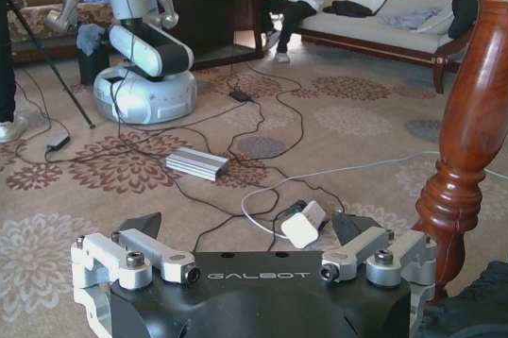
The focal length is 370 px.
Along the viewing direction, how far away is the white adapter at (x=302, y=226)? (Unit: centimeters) 120.4 cm
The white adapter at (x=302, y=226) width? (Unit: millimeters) 104 mm
